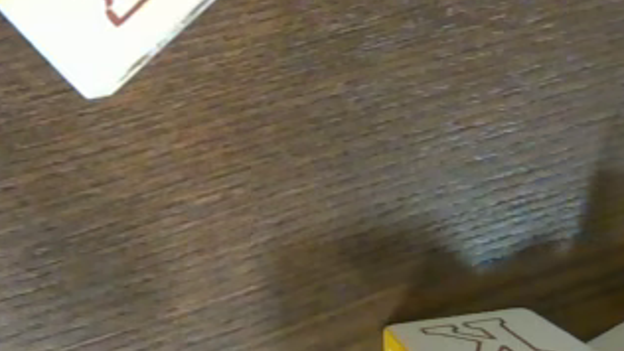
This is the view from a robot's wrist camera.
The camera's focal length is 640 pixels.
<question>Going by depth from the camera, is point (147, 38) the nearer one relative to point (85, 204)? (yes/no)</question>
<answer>yes</answer>
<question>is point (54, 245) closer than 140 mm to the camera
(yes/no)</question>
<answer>yes</answer>
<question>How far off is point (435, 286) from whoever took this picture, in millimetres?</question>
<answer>roughly 127 mm</answer>
